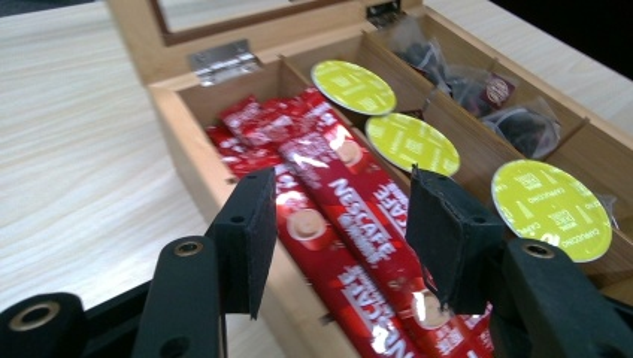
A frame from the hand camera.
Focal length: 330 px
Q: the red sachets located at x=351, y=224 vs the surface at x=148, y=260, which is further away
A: surface at x=148, y=260
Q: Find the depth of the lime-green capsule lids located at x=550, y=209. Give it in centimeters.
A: 14.6
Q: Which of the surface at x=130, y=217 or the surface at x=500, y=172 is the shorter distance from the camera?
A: surface at x=500, y=172
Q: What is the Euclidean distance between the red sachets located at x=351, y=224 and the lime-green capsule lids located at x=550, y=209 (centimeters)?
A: 9.2
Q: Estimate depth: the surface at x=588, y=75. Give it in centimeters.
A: 37.5
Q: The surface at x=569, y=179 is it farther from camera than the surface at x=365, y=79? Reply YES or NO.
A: NO
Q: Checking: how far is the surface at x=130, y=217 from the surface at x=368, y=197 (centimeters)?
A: 15.6
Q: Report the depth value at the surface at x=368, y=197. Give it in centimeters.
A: 14.6
